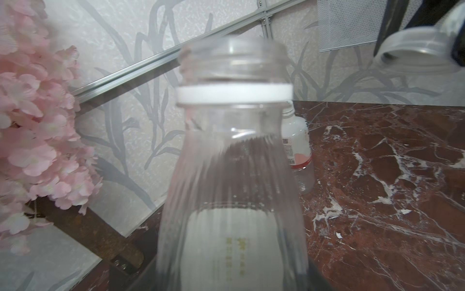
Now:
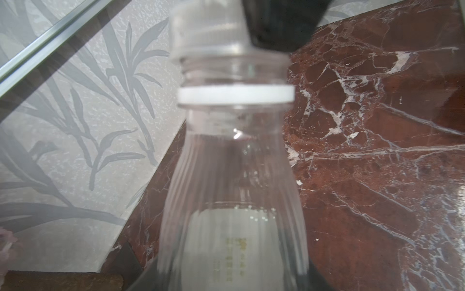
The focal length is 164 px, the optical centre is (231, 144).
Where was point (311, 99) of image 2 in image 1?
[363, 163]
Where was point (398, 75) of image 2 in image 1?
[462, 171]
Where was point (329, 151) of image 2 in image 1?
[376, 217]
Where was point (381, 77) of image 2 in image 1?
[442, 168]
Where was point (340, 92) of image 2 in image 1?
[395, 167]
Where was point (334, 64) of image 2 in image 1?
[391, 140]
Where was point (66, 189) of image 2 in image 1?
[130, 160]
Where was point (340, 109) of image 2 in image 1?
[393, 183]
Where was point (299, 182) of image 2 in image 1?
[339, 235]
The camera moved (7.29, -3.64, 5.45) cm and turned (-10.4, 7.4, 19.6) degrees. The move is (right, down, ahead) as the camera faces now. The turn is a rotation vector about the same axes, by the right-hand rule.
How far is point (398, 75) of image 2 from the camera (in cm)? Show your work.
Match in image 1: (462, 171)
Lens distortion: small
Corrected for the turn = (462, 171) rotated by (10.4, -7.4, -19.6) degrees = (405, 74)
Disparity in x = 405 - 398 = 7 px, too small to triangulate
Depth by eye ≈ 33.1 cm
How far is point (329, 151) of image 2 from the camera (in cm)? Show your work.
Match in image 1: (376, 217)
Lens distortion: small
Corrected for the turn = (376, 217) rotated by (10.4, -7.4, -19.6) degrees = (347, 137)
Disparity in x = 347 - 329 = 18 px
Pixels from centre = 347 - 231 = 116 px
Depth = (focal length × move right - pixels from centre × move ahead) / disparity = (164 × 7.29 - 116 × 5.45) / 18 = (1195.56 - 632.2) / 18 = 563.36 / 18 = 31.3 cm
